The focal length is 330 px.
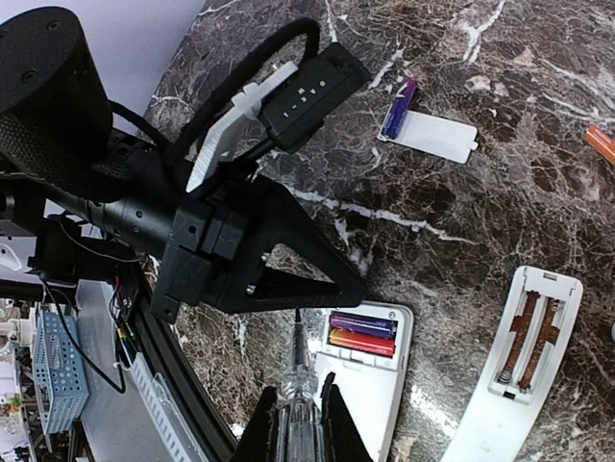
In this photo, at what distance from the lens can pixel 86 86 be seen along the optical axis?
0.326ft

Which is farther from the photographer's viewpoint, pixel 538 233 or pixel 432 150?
pixel 432 150

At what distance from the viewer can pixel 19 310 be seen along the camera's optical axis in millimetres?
958

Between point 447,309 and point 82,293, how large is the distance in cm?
69.0

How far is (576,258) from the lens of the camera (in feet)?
0.404

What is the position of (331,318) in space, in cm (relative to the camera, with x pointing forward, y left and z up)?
(19.2, -2.0, -5.1)

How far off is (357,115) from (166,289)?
171mm

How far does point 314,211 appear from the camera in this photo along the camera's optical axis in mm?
234

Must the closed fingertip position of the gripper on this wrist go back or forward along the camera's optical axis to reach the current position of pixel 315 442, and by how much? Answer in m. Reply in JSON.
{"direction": "back", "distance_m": 0.031}

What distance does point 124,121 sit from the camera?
0.511 m

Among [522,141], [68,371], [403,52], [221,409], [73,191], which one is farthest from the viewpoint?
[68,371]

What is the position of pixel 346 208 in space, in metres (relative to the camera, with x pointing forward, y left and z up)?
(0.217, -0.032, 0.016)

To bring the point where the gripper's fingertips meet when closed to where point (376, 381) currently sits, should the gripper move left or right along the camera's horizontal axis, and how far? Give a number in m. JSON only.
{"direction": "right", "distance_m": 0.043}

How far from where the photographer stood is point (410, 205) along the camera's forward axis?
18.8cm

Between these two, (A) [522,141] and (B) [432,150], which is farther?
(B) [432,150]

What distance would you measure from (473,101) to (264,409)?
0.192 meters

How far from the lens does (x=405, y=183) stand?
7.55 inches

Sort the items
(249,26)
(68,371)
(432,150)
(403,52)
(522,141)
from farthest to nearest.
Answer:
(68,371) → (249,26) → (403,52) → (432,150) → (522,141)

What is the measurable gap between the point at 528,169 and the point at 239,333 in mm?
239

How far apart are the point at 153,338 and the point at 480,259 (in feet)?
1.173

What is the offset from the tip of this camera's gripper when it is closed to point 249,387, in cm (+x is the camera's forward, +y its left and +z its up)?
(15.4, 4.0, -7.5)

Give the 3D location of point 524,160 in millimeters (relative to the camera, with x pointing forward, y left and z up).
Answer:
(147, -122, 39)

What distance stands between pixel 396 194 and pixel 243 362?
0.583 feet

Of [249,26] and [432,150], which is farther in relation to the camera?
[249,26]

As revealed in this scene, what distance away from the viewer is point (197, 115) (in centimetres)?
11.3

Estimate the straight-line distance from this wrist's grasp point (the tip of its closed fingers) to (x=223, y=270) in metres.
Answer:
0.082

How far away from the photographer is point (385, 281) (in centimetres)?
19.1
